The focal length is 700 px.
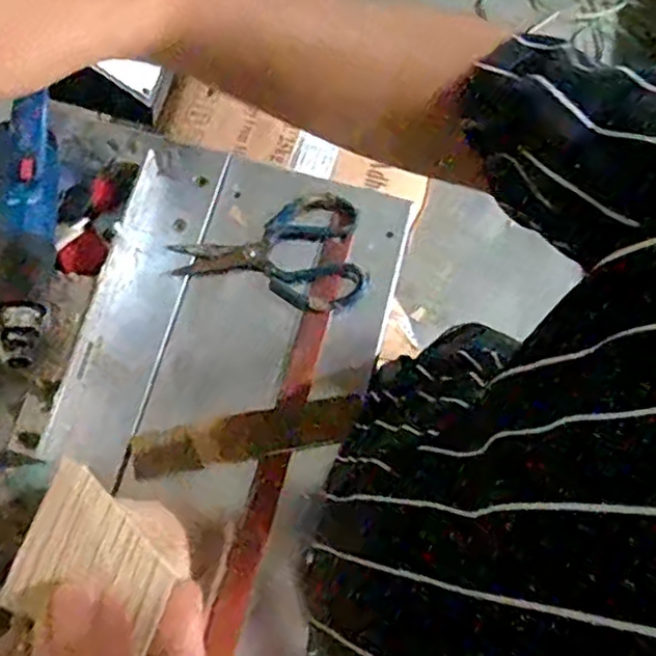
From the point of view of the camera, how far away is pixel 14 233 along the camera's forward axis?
0.669 m

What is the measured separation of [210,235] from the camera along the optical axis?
0.781 meters

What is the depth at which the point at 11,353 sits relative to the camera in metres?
0.629

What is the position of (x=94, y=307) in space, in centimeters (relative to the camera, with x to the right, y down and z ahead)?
(-24.7, -2.2, 72.0)

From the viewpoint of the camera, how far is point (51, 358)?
654 mm

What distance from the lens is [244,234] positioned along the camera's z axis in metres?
0.792

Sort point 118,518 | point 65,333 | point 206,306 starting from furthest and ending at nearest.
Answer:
1. point 206,306
2. point 65,333
3. point 118,518

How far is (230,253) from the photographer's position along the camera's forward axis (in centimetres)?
75.8

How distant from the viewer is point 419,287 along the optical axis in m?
1.638

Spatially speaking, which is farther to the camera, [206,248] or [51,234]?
[206,248]

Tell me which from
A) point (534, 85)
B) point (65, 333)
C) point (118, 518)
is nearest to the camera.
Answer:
point (118, 518)

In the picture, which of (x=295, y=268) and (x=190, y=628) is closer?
(x=190, y=628)

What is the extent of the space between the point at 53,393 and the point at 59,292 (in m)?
0.103

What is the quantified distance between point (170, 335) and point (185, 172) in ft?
0.668

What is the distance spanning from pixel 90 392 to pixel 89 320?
77 mm

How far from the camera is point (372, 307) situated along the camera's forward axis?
77.0cm

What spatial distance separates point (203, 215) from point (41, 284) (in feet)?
0.648

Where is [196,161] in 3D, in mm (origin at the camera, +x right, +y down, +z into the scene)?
(-160, -203, 820)

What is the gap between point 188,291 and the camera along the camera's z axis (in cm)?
74.9

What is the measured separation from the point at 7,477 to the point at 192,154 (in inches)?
16.19

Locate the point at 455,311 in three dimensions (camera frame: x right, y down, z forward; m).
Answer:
(0.290, -0.043, 1.641)

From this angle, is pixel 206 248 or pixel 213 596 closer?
pixel 213 596

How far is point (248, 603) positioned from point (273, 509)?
89 mm
